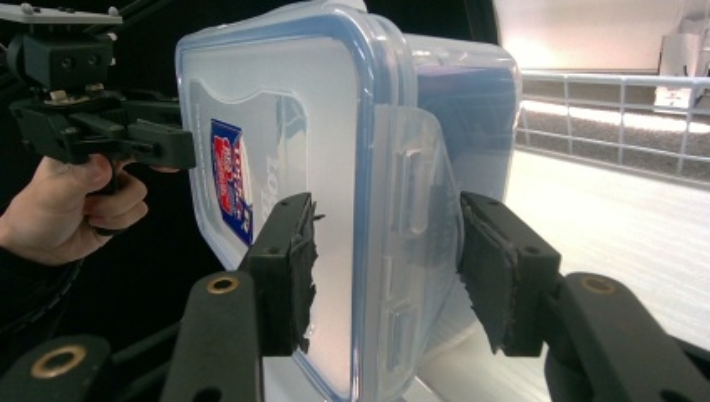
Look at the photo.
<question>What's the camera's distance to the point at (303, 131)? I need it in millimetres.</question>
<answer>126 millimetres</answer>
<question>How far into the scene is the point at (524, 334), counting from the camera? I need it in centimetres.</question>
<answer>7.5 centimetres</answer>
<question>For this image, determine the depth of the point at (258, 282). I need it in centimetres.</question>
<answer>7.1 centimetres</answer>
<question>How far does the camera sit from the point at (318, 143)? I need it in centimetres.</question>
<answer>11.5 centimetres</answer>
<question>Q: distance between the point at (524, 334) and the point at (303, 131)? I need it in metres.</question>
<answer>0.090 metres</answer>
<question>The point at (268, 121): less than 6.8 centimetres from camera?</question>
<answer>no</answer>
